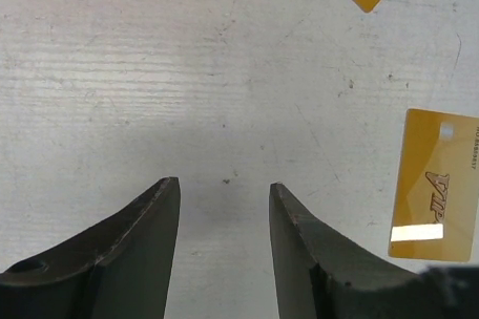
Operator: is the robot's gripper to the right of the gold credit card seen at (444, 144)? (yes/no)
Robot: No
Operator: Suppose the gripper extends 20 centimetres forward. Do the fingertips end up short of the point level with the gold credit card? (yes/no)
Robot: No
